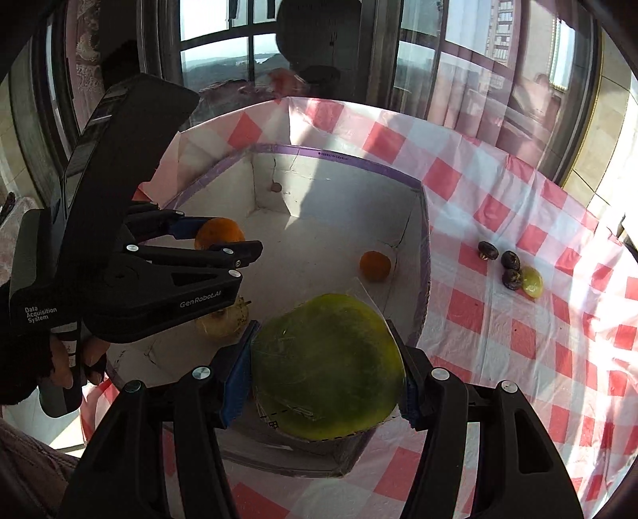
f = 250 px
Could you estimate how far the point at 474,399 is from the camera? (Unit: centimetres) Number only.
6
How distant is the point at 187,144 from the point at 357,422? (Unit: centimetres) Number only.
30
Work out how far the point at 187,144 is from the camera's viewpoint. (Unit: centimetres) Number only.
23
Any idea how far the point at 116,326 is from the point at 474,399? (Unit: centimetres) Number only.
13
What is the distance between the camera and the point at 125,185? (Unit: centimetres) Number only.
6
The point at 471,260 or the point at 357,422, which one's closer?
point at 357,422
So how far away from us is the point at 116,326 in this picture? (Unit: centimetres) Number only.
7
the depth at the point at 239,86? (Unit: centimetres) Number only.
120
